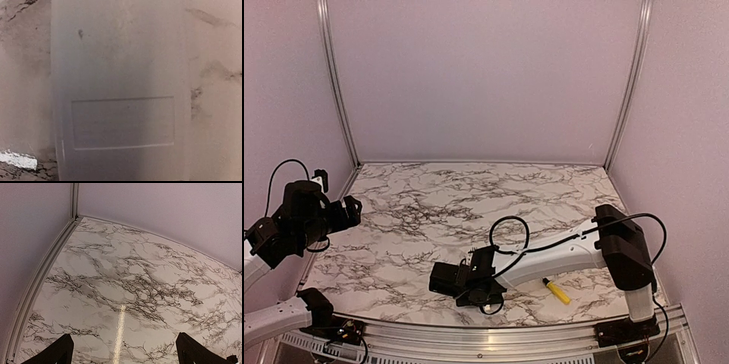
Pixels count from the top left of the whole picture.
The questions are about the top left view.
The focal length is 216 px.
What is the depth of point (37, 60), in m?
0.094
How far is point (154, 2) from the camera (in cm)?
7.6
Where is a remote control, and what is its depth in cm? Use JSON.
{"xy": [119, 52], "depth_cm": 7.6}
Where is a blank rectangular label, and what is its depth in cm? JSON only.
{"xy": [123, 122], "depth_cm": 7.7}
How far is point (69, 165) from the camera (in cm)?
7.7
